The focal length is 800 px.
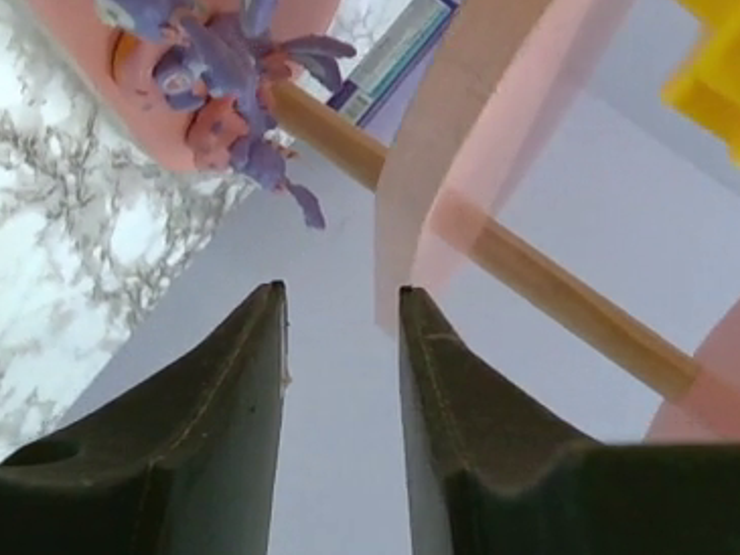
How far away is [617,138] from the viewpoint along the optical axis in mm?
779

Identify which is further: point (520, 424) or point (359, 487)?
point (359, 487)

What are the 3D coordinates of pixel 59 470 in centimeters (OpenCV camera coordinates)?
(-2.6, 1.6, 6.9)

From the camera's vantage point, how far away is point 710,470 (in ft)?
0.110

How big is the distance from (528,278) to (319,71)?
0.201 metres

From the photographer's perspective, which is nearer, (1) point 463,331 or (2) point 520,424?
(2) point 520,424

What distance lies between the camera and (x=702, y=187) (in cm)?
77.0

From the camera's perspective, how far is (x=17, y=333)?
1.652 feet

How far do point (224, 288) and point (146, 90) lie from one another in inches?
16.59

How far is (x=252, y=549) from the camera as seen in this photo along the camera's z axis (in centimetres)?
11.4

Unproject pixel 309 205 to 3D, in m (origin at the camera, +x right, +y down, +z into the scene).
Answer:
(-0.035, -0.042, 0.461)

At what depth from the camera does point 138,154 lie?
485 mm

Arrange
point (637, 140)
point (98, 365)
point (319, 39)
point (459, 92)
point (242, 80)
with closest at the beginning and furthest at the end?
point (459, 92) → point (242, 80) → point (319, 39) → point (98, 365) → point (637, 140)

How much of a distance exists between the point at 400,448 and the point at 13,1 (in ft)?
1.708

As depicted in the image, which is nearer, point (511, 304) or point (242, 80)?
point (242, 80)

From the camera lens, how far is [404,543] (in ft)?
2.325

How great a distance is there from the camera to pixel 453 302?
749 mm

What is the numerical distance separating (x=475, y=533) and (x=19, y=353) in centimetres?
52.9

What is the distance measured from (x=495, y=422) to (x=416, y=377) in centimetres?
1.8

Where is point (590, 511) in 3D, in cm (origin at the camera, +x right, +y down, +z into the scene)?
(0.9, 0.9, 3.3)

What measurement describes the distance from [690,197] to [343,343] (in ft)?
1.197

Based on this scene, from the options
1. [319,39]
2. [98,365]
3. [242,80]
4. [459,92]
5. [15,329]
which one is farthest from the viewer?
[98,365]

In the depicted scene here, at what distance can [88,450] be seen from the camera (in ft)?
0.250
